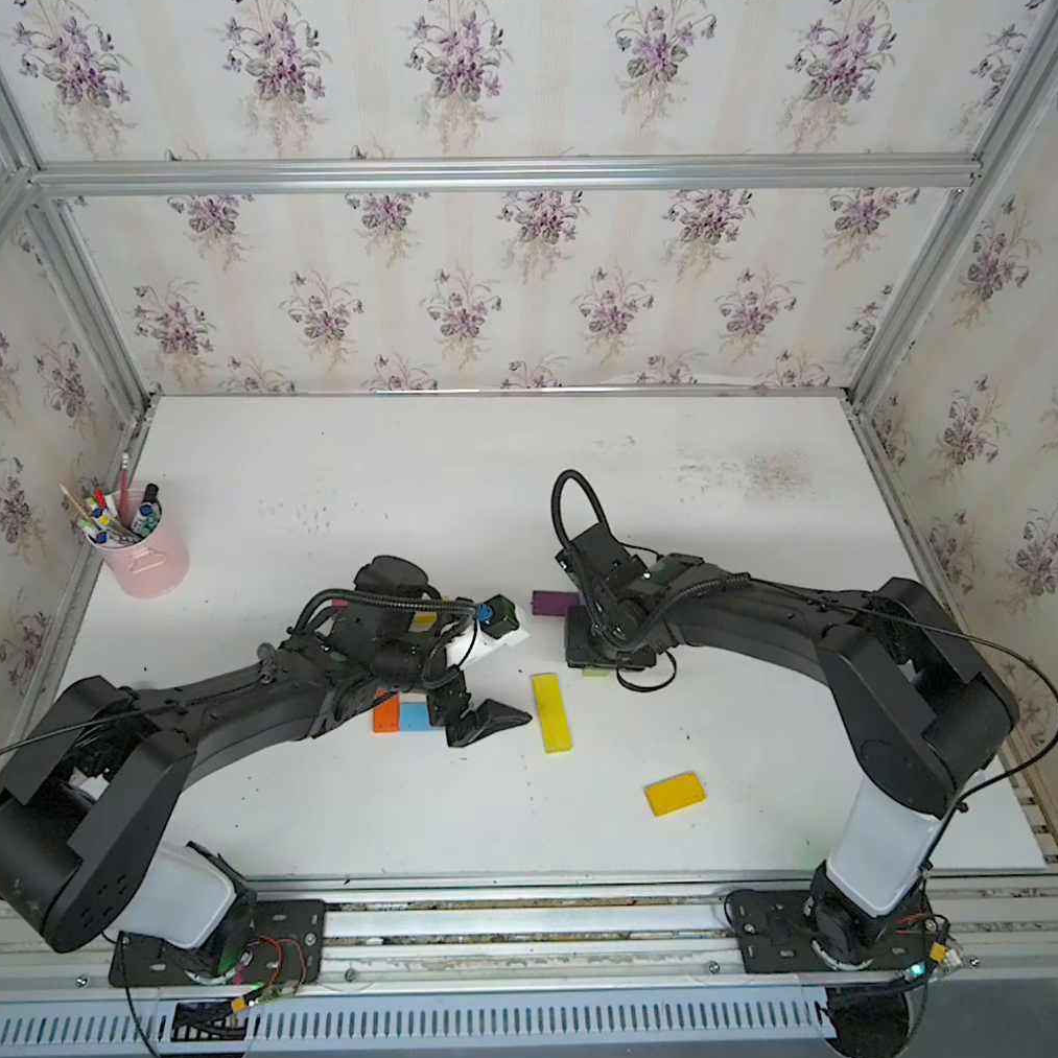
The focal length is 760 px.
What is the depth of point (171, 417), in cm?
122.9
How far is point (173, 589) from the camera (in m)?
1.011
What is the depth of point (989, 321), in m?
1.007
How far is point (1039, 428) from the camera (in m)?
0.926
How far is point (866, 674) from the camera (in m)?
0.484
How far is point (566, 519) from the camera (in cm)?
78.3
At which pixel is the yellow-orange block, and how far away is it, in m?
(675, 794), 0.839 m
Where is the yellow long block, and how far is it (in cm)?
(556, 726), 88.4 cm
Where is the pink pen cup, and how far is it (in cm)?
(154, 566), 94.8 cm
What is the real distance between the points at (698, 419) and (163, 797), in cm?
99.4
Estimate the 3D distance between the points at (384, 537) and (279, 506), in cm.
16.1
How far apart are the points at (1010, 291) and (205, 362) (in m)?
1.143
